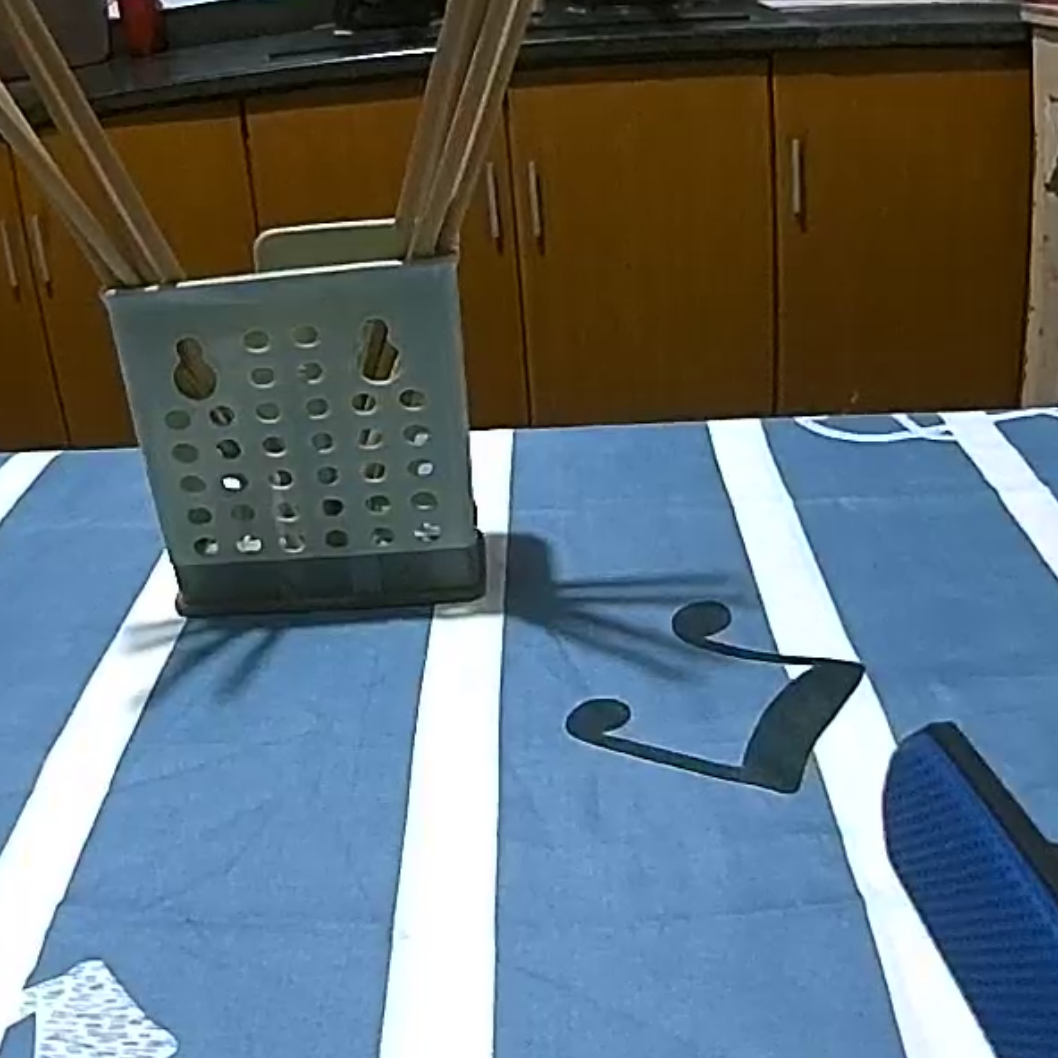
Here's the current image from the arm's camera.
To move the chopstick at [108, 261] away from the middle of the image, do I slide it right or left?
left
Were the photo reflected across its vertical midline, where would the holder at [297, 399] end up, left or right?
right
Would a gripper nudging the holder at [297, 399] straight to the image's closest side edge push it right or left?
left
